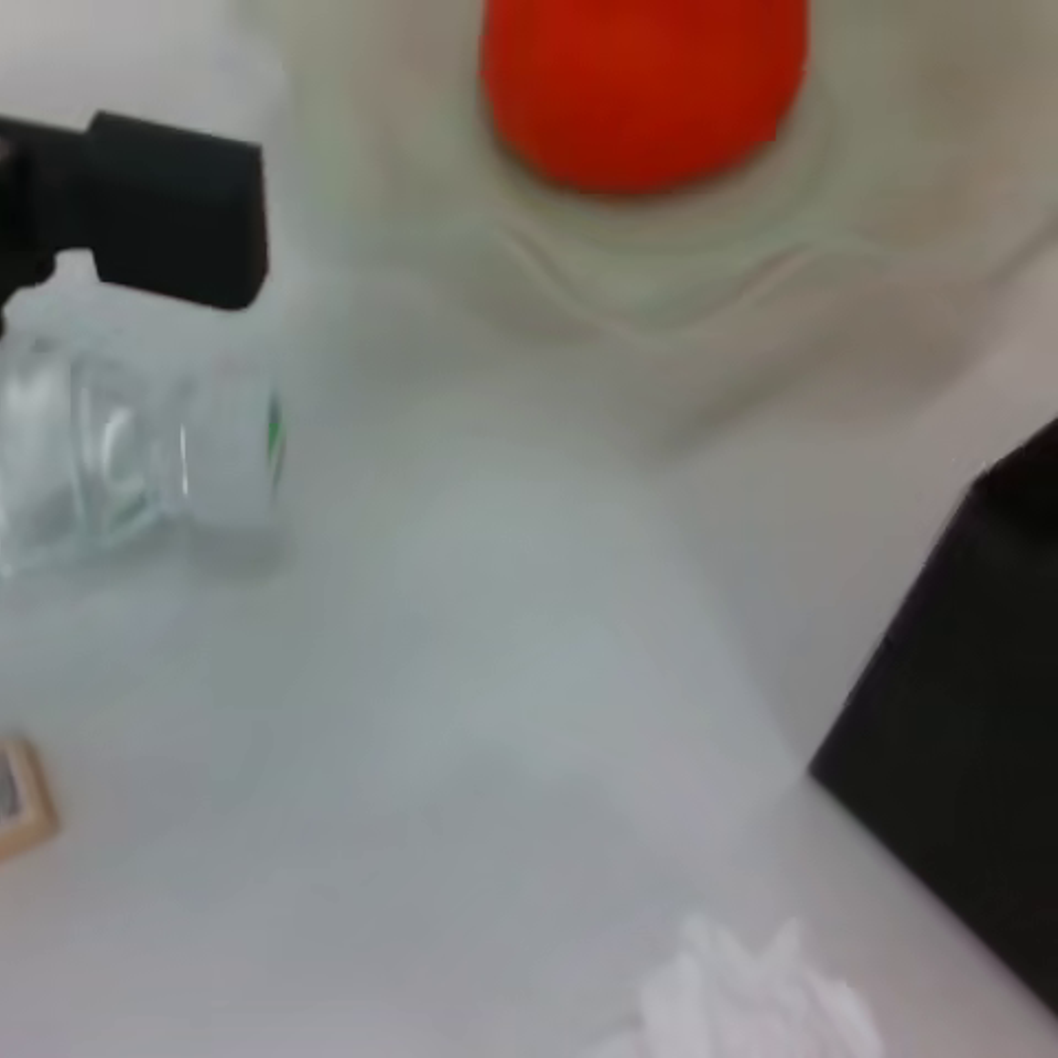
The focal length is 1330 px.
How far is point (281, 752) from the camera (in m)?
0.29
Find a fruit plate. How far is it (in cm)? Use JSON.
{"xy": [909, 170], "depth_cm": 35.2}
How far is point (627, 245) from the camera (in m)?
0.35
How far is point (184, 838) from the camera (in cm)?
28.6
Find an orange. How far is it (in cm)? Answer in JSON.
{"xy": [624, 98], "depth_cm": 33.3}
